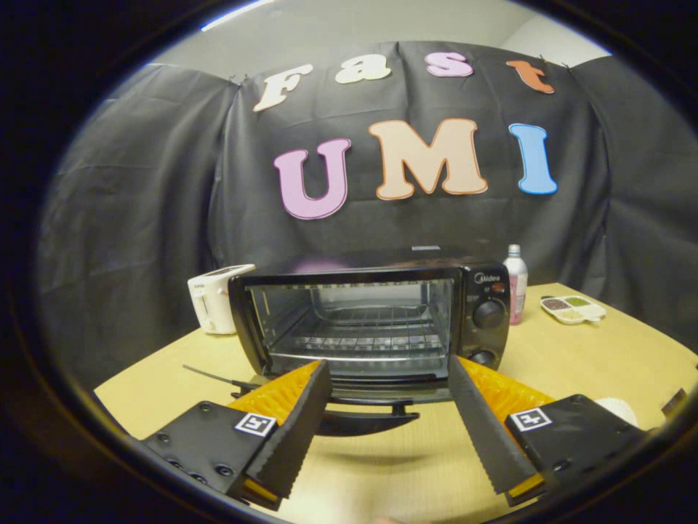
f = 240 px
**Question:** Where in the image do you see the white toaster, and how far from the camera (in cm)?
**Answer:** column 216, row 298, 48.6 centimeters

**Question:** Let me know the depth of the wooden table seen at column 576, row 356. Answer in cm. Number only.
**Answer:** 23.5

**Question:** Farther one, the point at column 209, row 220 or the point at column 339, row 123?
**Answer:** point at column 209, row 220

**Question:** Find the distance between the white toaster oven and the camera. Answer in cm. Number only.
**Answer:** Not in the image

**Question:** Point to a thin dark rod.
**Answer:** column 212, row 376

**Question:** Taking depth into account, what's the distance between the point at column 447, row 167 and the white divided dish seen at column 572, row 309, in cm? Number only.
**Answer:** 60.0

